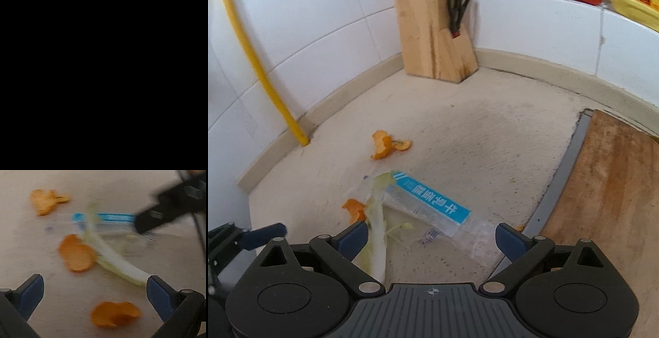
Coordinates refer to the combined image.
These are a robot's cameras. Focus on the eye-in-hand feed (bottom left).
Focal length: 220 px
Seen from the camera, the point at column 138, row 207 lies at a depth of 29.5 centimeters.
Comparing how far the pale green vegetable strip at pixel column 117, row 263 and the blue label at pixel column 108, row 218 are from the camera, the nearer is the pale green vegetable strip.
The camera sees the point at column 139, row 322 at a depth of 18.5 centimeters.
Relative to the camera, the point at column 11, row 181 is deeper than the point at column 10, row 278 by 13.7 centimeters.
